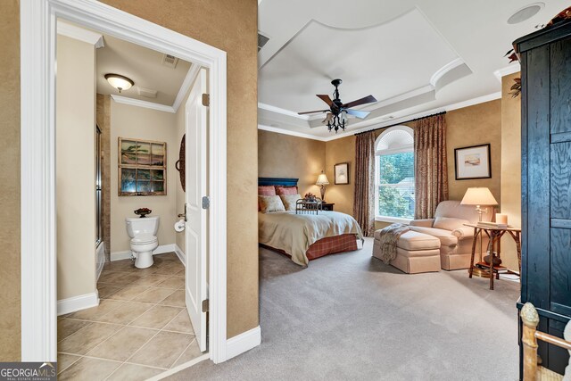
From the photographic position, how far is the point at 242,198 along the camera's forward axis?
5.43ft

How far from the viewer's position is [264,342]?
1.75m

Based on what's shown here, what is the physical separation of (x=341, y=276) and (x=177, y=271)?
2.30 m

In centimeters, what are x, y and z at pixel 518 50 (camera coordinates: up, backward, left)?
(62, -102, -104)

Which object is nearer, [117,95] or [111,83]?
[111,83]

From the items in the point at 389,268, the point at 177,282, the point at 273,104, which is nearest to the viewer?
the point at 177,282

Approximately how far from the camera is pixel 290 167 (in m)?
6.24

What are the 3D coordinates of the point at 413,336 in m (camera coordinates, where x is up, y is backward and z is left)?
(-1.17, -1.82, -1.02)

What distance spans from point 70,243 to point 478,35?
4601 millimetres

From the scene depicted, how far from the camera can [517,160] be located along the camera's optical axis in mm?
3006

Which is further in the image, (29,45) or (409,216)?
(409,216)

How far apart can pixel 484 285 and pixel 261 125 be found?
4997mm

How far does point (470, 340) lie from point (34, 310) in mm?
2731

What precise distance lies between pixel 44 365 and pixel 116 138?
3.55 meters

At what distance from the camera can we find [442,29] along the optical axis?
2.33m

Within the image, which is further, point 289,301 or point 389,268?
point 389,268

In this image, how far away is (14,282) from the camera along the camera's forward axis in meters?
0.98

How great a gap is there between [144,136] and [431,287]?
4.85 m

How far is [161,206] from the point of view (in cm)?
414

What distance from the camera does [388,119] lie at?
5105 millimetres

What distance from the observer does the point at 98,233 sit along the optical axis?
3357mm

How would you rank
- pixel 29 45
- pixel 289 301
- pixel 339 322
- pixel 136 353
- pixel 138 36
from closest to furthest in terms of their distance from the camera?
1. pixel 29 45
2. pixel 138 36
3. pixel 136 353
4. pixel 339 322
5. pixel 289 301

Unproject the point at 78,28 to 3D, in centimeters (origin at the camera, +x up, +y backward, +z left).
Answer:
(153, -216, 195)
